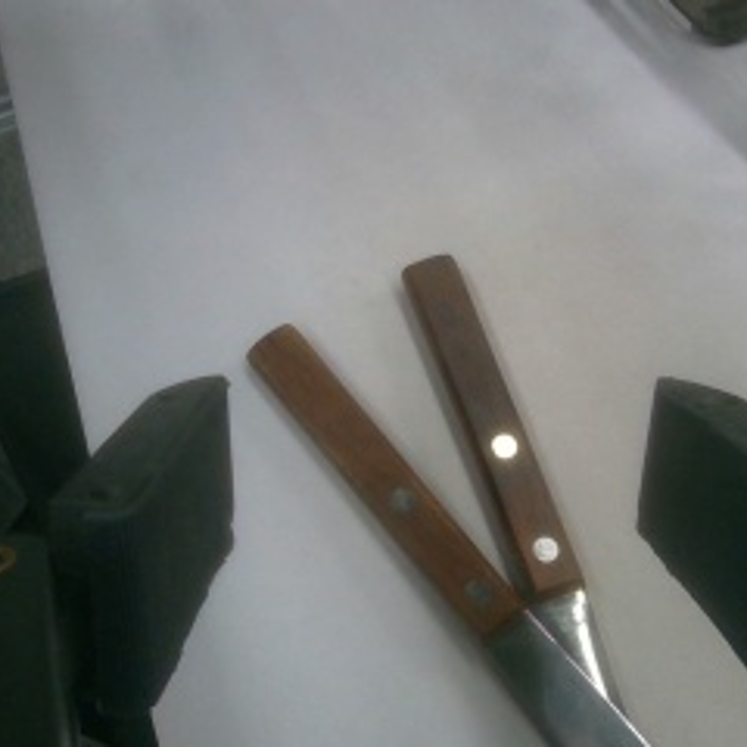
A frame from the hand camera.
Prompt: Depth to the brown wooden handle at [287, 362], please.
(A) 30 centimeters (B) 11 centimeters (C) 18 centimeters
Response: (C)

